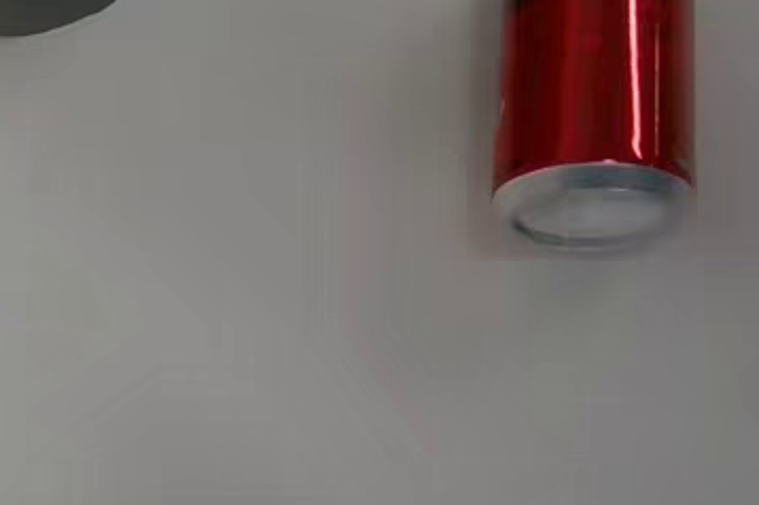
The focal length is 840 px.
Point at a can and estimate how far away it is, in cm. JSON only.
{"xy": [594, 45], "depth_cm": 21.3}
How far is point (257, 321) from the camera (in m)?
0.278
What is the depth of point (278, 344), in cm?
27.3
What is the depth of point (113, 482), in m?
0.280
